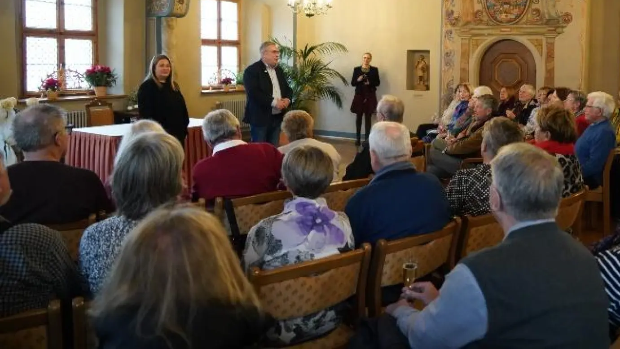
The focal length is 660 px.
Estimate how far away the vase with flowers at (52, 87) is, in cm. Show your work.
Edges: (51, 77), (51, 100)
Real span ≈ 31.4 cm
Span in pixels = 100 - 77 = 23 px
Distance from the camera = focal length · real span / span in pixels = 660 · 31.4 / 23 = 901.0 cm
